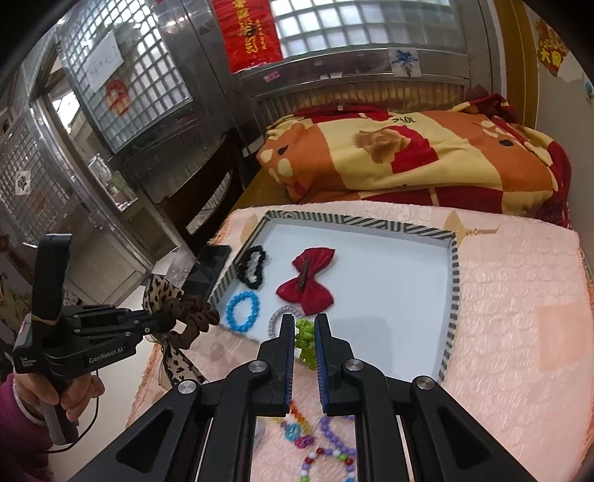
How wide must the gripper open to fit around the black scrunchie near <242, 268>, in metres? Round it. 0.04 m.
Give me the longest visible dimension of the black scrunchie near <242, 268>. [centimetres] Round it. 7 cm.
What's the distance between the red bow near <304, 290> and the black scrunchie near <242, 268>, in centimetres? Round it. 12 cm.
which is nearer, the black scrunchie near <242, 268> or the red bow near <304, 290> The red bow.
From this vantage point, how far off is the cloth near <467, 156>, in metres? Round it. 0.26 m.
